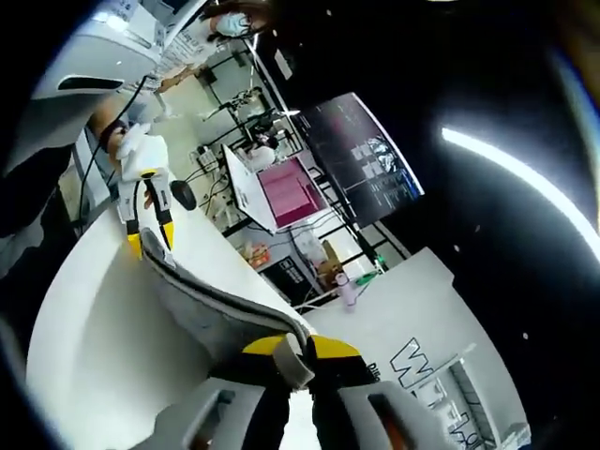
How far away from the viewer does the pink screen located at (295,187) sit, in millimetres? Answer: 823
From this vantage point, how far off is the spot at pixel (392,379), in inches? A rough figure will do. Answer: 73
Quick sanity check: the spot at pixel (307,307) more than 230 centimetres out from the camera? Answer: Yep
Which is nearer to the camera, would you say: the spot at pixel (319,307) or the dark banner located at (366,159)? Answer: dark banner located at (366,159)
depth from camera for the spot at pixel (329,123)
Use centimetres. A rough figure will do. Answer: 75
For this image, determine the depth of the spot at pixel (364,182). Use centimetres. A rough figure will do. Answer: 73
